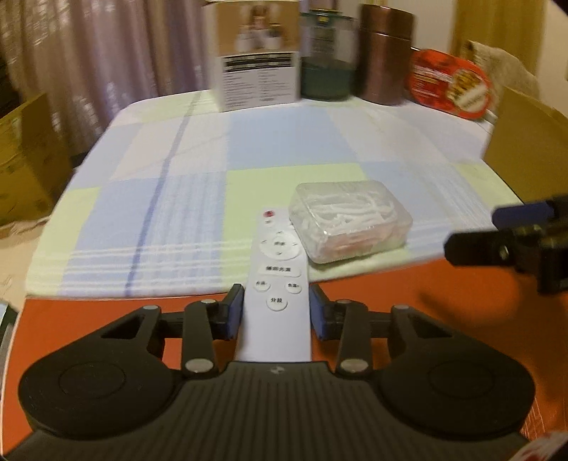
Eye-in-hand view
Prompt: closer to camera: pixel column 132, row 76 or the white remote control at column 279, row 280?
Response: the white remote control at column 279, row 280

Prompt: What's the depth to pixel column 212, row 10? I need it in m. A rough figure will do.
Response: 0.27 m

Prompt: Depth estimate for pixel column 379, row 319, please. I need it in m. A rough figure will do.
Response: 0.10 m

